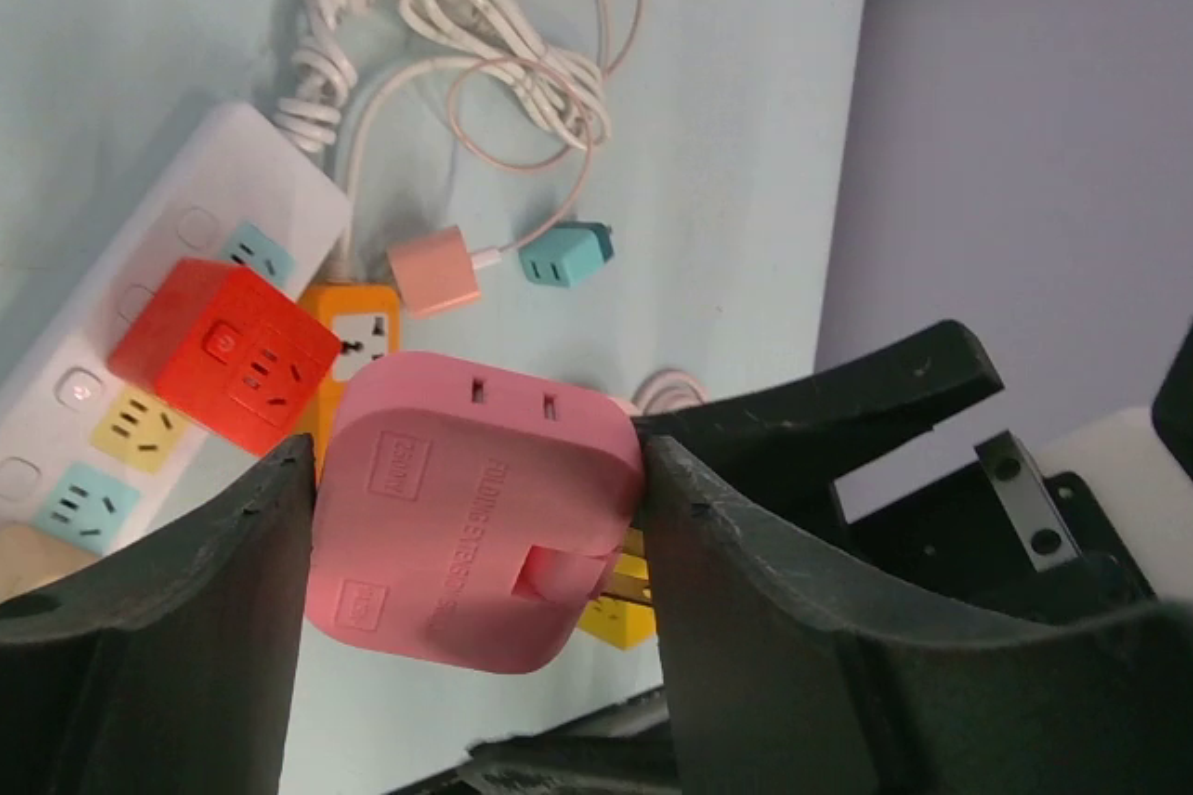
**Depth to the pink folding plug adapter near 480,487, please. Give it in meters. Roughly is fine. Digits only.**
0.14

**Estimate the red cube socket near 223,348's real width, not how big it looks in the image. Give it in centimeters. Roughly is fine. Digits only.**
8

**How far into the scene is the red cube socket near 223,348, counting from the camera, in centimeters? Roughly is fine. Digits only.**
30

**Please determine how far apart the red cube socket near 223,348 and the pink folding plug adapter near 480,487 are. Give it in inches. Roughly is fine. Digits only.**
8

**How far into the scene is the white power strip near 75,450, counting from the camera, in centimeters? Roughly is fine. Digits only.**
33

